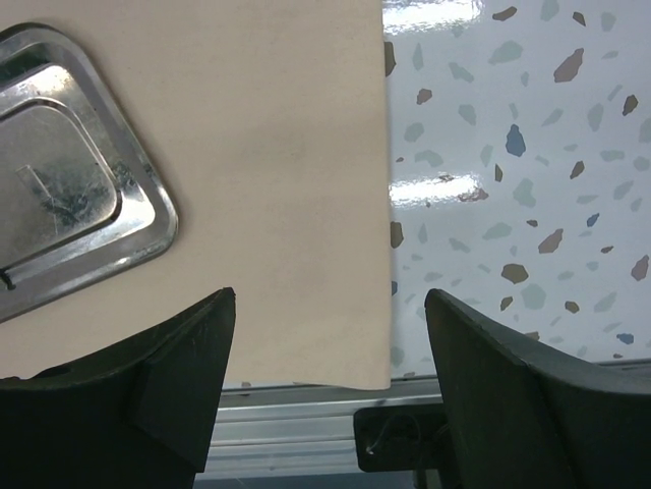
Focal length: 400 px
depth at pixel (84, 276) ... 31.2 cm.
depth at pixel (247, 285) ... 31.3 cm.
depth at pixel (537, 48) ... 24.8 cm.
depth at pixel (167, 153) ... 27.6 cm.
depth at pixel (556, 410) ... 6.3 cm.
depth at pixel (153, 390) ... 8.2 cm.
